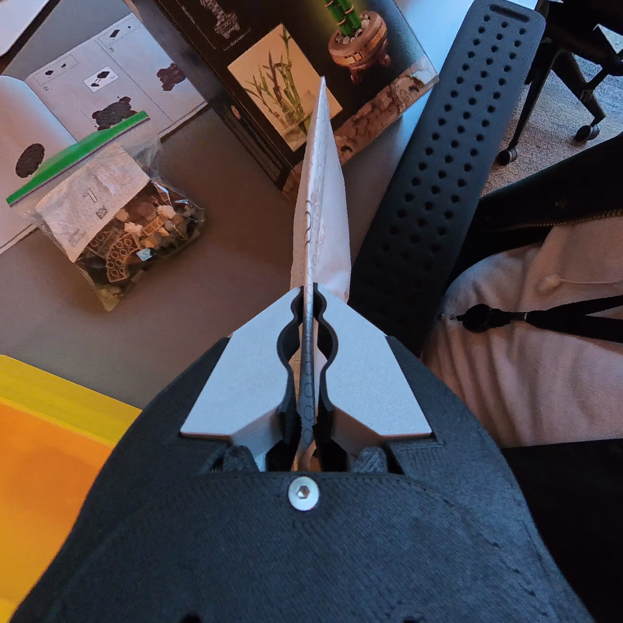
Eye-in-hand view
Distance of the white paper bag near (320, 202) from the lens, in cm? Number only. 15.2
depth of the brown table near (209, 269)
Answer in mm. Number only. 291
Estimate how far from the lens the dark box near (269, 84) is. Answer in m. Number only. 0.240
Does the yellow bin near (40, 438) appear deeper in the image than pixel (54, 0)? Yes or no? No
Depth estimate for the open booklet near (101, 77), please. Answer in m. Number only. 0.328
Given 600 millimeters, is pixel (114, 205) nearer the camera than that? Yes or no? Yes
